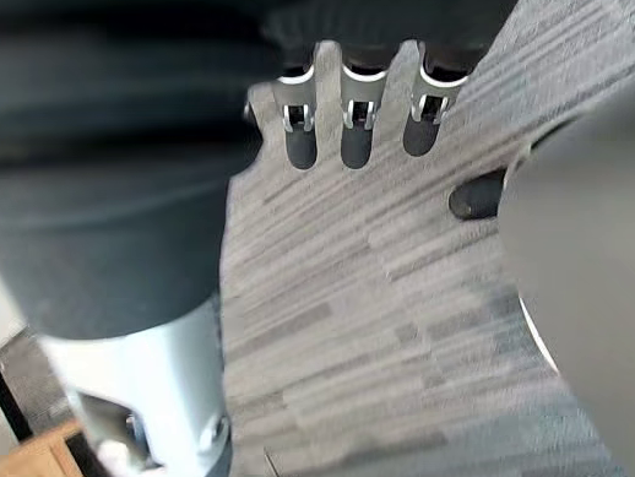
Seen from the camera, the point at column 451, row 375 lies at a depth of 619 mm.
The point at column 478, row 332 has a depth from the camera of 591 mm.
From the lens, the point at column 606, row 290 is about 116 mm away.
As the crow flies, the point at column 451, row 375 to the point at column 478, row 332 is 92 mm.
In camera coordinates, the point at column 21, row 269 has a depth of 60 mm.
From the point at column 590, row 475 to the point at column 580, row 258 it is 637 mm.
The depth at the point at column 601, row 179 is 113 mm.
The point at column 21, row 269 and the point at column 606, row 290 sit about 152 mm from each other.
